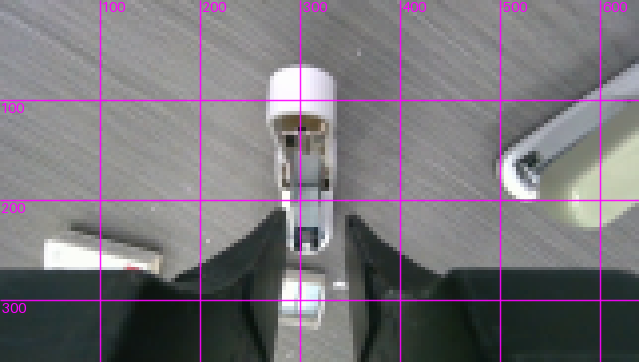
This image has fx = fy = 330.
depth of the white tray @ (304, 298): 191mm
